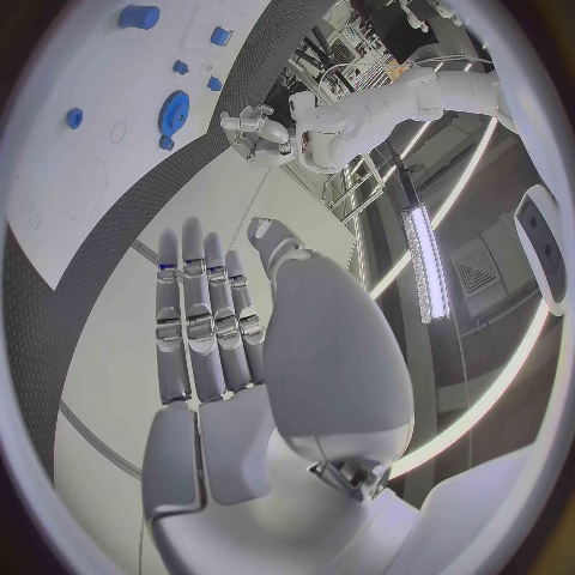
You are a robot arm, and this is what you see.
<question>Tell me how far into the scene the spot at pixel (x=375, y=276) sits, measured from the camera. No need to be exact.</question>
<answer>87 in.</answer>
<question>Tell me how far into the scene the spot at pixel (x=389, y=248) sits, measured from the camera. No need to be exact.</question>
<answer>83 in.</answer>
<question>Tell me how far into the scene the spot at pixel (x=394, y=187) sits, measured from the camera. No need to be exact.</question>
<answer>85 in.</answer>
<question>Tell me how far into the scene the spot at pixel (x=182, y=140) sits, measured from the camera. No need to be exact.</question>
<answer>9 in.</answer>
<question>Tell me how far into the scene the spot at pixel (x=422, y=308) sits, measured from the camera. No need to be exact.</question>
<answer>18 in.</answer>
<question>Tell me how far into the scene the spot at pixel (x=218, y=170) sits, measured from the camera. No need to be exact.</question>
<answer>36 in.</answer>
